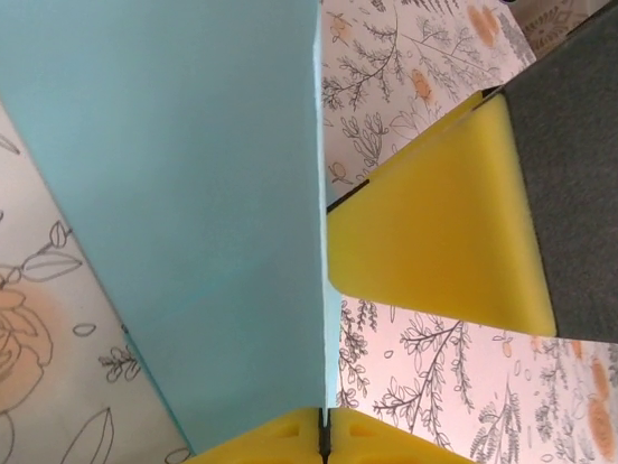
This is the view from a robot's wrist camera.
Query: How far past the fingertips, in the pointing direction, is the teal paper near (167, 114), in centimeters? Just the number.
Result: 4.4
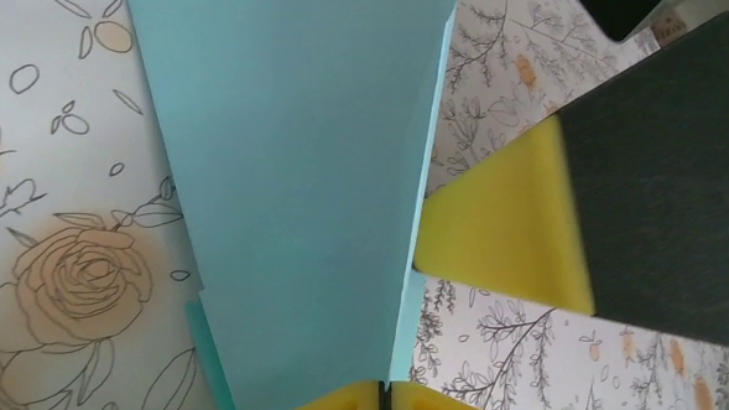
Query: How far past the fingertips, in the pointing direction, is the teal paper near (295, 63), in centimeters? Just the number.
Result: 8.1
